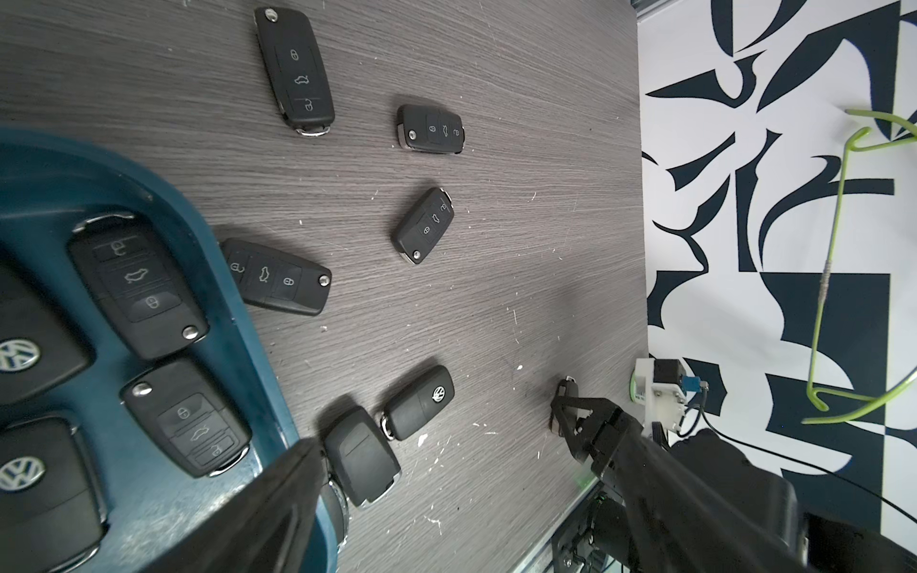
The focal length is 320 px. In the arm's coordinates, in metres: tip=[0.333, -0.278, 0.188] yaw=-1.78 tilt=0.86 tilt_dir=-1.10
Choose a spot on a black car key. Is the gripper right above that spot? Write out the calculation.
Black car key: at (288, 42)
Going straight down, the gripper lands at: (301, 360)
Gap right in the image: about -0.015 m
Gap up in the image: about 0.192 m
Image right, in the arm's axes = (cos(yaw), sin(yaw)) = (cos(-1.78), sin(-1.78)) = (-0.208, -0.978)
Image up, in the arm's axes = (-sin(yaw), cos(yaw)) = (0.978, -0.208)
Move = gap right * image right + gap up * image up = -0.015 * (-0.208, -0.978) + 0.192 * (0.978, -0.208) = (0.191, -0.025) m
Target = tip + move = (0.333, -0.278) + (0.191, -0.025) = (0.524, -0.303) m
Distance to move = sqrt(0.191^2 + (-0.025)^2) = 0.193 m
Lined up (within 0.02 m)? 0.193 >= 0.02, so no
